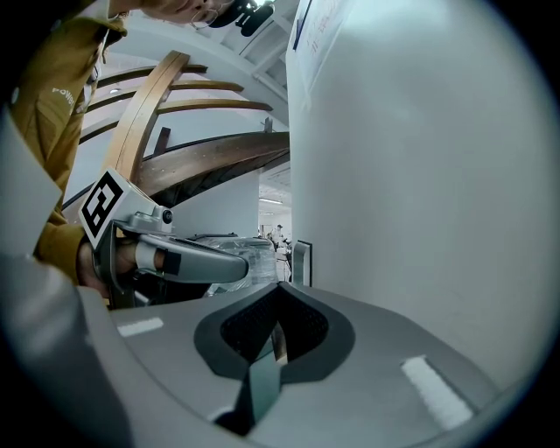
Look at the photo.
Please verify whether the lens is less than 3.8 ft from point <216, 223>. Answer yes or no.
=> no
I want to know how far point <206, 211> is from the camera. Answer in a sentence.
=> The depth is 5.7 ft.
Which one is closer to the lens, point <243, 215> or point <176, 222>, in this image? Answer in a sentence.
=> Pretty sure it's point <176, 222>.
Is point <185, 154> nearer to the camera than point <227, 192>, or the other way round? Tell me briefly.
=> Closer: point <185, 154>
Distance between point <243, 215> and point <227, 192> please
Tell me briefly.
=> 1.6 ft
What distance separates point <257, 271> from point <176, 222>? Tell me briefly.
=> Best guess: 4.4 ft.
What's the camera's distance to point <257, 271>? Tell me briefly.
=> About 3.1 ft.
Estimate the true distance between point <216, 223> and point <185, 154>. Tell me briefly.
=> ~4.6 ft
